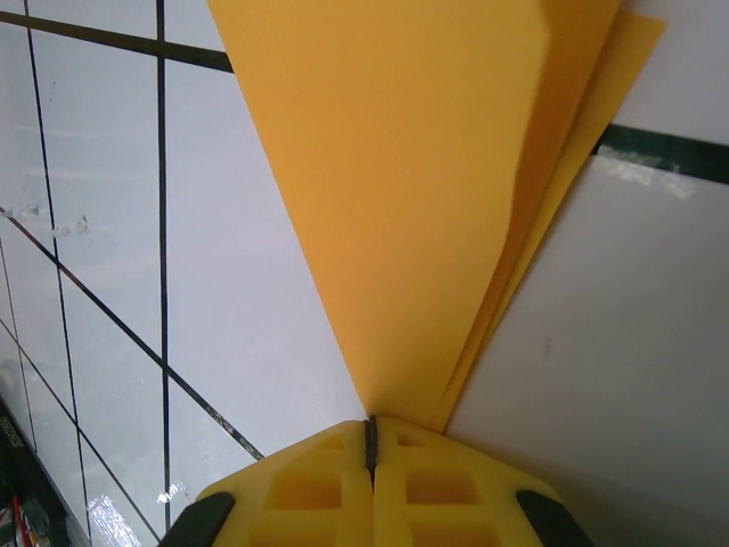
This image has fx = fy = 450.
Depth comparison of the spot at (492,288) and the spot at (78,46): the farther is the spot at (78,46).
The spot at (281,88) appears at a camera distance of 9 cm.
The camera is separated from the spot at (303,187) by 9 cm.
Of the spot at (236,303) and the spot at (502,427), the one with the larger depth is the spot at (236,303).
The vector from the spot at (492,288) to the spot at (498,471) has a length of 3 cm.
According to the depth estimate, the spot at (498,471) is 7 cm from the camera.
